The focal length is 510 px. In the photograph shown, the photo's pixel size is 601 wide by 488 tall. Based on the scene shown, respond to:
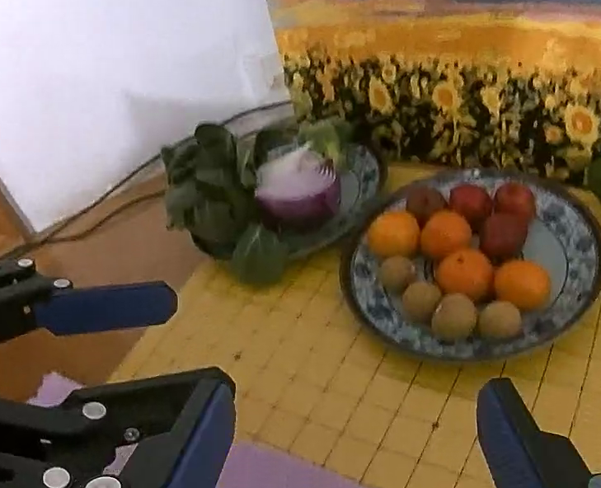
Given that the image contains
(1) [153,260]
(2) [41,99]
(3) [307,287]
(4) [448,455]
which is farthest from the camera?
(2) [41,99]

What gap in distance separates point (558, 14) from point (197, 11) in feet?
1.175

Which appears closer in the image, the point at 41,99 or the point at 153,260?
the point at 153,260

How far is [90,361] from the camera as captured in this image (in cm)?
38.3

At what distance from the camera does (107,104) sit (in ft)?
1.731

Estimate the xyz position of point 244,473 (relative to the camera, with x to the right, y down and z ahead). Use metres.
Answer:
(-0.034, 0.128, 0.262)

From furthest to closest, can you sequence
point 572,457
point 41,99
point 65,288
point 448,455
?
point 41,99, point 448,455, point 65,288, point 572,457

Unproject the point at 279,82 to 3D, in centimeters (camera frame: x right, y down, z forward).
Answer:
(-2.5, -17.5, 53.3)

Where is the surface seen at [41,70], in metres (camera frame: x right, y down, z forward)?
(-0.290, -0.190, 0.485)

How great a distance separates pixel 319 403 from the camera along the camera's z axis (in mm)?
288

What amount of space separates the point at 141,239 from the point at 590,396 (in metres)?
0.419

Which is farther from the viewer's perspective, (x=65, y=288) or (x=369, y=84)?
(x=369, y=84)

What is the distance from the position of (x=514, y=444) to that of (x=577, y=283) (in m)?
0.231

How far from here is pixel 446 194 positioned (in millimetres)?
372

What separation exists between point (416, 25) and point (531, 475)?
1.175 feet

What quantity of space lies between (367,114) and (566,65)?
18.7cm

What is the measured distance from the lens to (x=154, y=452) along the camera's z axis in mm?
87

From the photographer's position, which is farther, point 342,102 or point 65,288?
point 342,102

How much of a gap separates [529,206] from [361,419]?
0.179 meters

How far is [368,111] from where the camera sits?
44.0cm

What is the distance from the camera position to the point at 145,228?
0.504 m

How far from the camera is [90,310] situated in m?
0.188

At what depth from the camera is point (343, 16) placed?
0.393 m
